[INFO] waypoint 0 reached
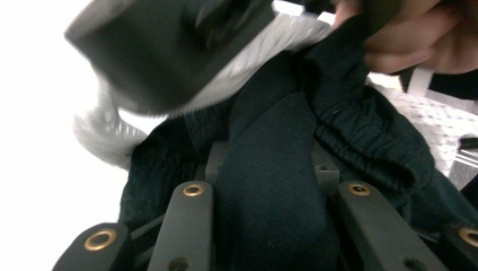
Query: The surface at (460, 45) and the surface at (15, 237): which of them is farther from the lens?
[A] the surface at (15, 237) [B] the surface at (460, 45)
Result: A
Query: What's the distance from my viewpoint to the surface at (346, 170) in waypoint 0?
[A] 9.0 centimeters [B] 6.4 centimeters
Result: A
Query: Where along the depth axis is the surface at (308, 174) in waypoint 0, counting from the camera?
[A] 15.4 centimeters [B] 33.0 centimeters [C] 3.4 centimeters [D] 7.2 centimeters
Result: D
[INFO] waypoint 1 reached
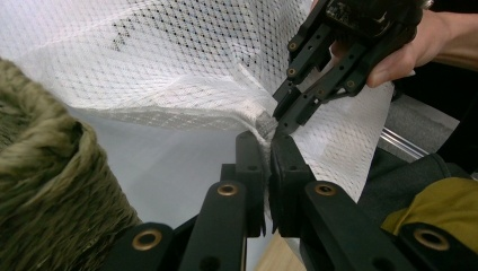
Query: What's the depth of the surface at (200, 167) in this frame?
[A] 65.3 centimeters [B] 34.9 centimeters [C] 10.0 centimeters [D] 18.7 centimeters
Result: D
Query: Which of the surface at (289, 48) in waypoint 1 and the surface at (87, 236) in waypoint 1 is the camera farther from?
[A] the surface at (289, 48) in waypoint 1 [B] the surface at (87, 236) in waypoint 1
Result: A
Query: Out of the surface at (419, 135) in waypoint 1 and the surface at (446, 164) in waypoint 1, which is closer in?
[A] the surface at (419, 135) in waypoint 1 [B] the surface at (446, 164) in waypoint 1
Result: B
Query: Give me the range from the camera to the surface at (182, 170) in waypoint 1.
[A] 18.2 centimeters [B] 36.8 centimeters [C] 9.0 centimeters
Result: A
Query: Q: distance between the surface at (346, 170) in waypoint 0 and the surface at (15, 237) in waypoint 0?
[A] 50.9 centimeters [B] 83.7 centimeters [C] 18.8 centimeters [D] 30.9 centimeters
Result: C
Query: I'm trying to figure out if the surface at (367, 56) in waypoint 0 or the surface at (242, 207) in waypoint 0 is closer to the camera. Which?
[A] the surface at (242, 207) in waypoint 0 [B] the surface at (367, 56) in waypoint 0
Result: A
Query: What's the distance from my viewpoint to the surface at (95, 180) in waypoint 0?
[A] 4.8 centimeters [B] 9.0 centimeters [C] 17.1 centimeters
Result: C
